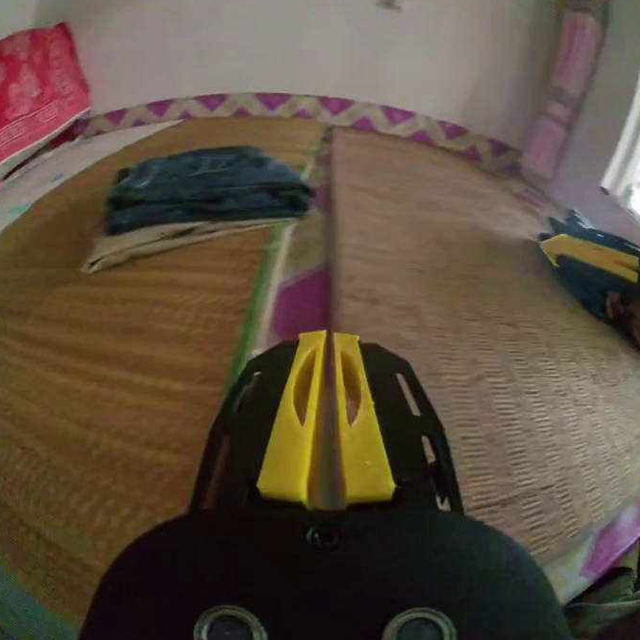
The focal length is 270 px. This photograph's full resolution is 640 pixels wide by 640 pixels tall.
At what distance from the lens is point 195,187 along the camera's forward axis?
0.427 m

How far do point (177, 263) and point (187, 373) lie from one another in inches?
7.93

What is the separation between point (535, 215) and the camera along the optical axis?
0.909m

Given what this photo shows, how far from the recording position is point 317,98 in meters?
1.285

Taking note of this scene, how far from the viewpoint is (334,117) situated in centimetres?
136.5

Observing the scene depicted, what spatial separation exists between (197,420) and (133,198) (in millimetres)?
414

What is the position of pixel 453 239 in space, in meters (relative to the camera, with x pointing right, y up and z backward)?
(0.316, 0.196, -0.579)

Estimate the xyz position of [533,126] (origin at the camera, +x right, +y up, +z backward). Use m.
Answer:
(1.444, 1.363, -1.190)

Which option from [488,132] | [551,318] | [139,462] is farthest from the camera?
[488,132]

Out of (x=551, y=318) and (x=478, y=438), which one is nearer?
(x=478, y=438)

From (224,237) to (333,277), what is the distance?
0.669 ft

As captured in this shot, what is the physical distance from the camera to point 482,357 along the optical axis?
0.352 meters

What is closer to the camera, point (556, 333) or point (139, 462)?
point (139, 462)

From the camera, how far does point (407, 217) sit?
24.20 inches

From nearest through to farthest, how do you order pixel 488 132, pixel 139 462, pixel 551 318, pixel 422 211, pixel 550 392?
pixel 139 462
pixel 550 392
pixel 551 318
pixel 422 211
pixel 488 132

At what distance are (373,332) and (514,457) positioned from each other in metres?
0.252

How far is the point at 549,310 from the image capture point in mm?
458

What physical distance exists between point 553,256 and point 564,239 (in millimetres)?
61

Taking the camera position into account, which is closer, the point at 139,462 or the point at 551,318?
the point at 139,462

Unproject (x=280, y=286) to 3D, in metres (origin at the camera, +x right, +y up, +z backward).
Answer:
(-0.062, 0.052, -0.415)

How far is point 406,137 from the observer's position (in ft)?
4.682

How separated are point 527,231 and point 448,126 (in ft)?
3.682

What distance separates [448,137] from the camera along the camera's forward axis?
1392mm
